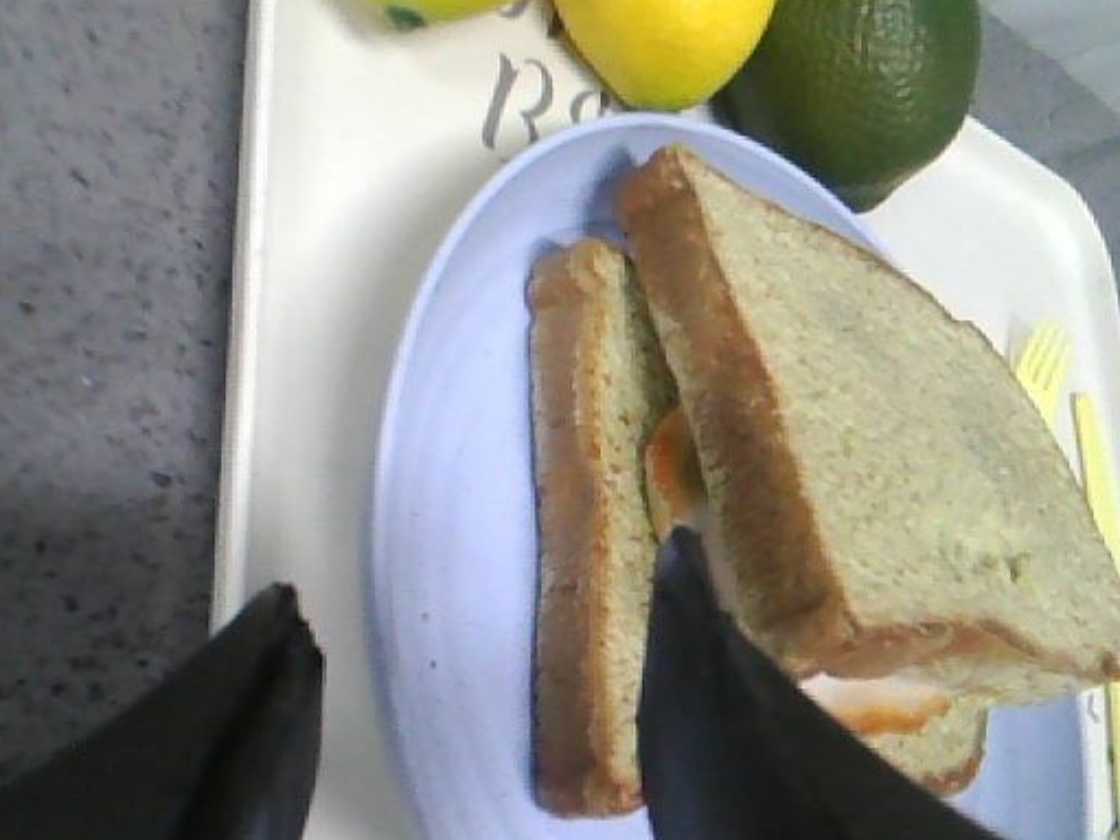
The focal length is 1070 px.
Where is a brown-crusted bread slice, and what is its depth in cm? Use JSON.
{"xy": [601, 384], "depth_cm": 21.9}
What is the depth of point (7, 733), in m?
0.166
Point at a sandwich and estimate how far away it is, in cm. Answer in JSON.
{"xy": [880, 494], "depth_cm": 20.5}
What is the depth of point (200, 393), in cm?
19.8
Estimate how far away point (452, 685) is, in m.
0.199
